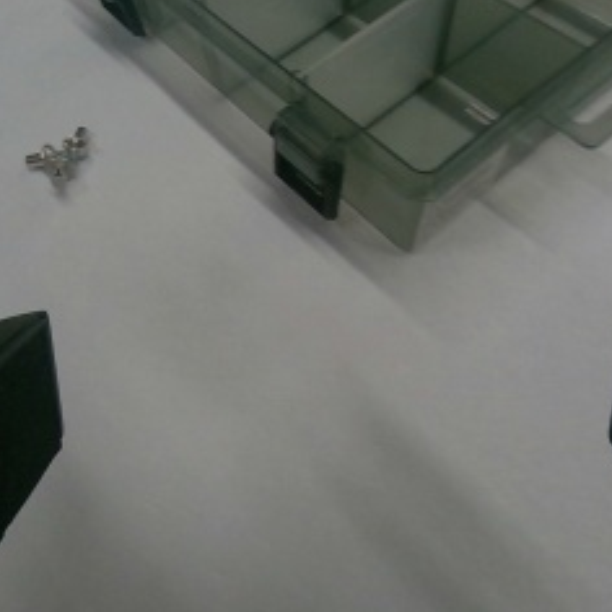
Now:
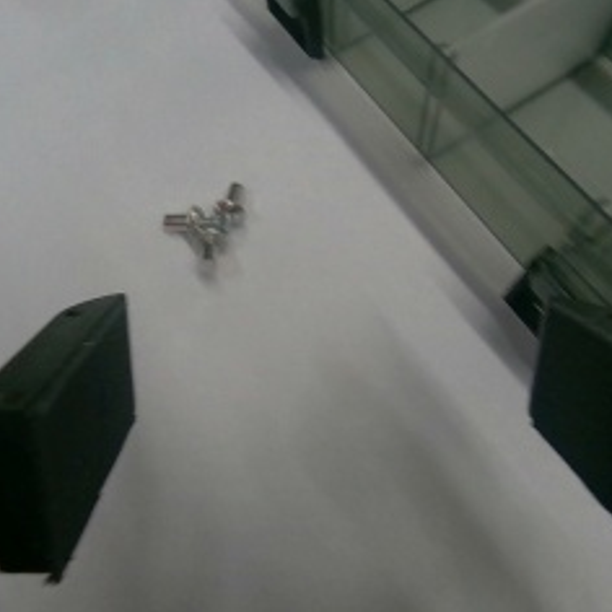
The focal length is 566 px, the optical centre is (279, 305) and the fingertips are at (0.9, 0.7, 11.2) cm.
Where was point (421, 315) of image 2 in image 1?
[222, 198]
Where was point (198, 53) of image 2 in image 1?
[52, 45]
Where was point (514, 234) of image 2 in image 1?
[263, 116]
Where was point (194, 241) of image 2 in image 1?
[50, 170]
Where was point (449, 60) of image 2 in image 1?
[201, 4]
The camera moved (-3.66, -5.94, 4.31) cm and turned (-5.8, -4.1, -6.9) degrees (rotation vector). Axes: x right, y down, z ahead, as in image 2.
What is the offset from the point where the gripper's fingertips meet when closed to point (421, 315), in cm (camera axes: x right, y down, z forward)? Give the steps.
Match in image 1: (222, 198)
Lens distortion: small
Corrected for the turn = (222, 198) rotated by (5.8, 4.1, 6.9) degrees = (279, 134)
Shift in y = 134 − 315 = -181 px
Pixels from centre = 134 − 305 = -171 px
Depth = (focal length × move down − pixels from centre × move ahead) / shift = (566 × (-5.94) − (-171) × 4.31) / (-181) = (-3362.04 − (-737.01)) / (-181) = -2625.03 / (-181) = 14.5 cm
Right of the camera = (x − centre x) × depth / focal length = (421 − 279) × 14.5 / 566 = 3.6 cm
Down from the camera = (y − centre y) × depth / focal length = (315 − 305) × 14.5 / 566 = 0.3 cm
Offset = (right, down, depth) − fingertips = (3.6, 0.3, 14.5) − (0.9, 0.7, 11.2) = (2.7, -0.4, 3.3) cm
Would the fingertips close on that exact spot? no
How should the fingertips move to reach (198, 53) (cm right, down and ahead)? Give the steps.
Match in image 1: (52, 45)
Lens distortion: small
Corrected for the turn = (52, 45) rotated by (5.8, 4.1, 6.9) degrees = (124, -45)
Shift in y = -45 − 53 = -98 px
Pixels from centre = -45 − 305 = -350 px
Depth = (focal length × move down − pixels from centre × move ahead) / shift = (566 × (-5.94) − (-350) × 4.31) / (-98) = (-3362.04 − (-1508.5)) / (-98) = -1853.54 / (-98) = 18.9 cm
Right of the camera = (x − centre x) × depth / focal length = (198 − 279) × 18.9 / 566 = -2.7 cm
Down from the camera = (y − centre y) × depth / focal length = (53 − 305) × 18.9 / 566 = -8.4 cm
Offset = (right, down, depth) − fingertips = (-2.7, -8.4, 18.9) − (0.9, 0.7, 11.2) = (-3.6, -9.1, 7.7) cm
Would the fingertips close on that exact spot? no
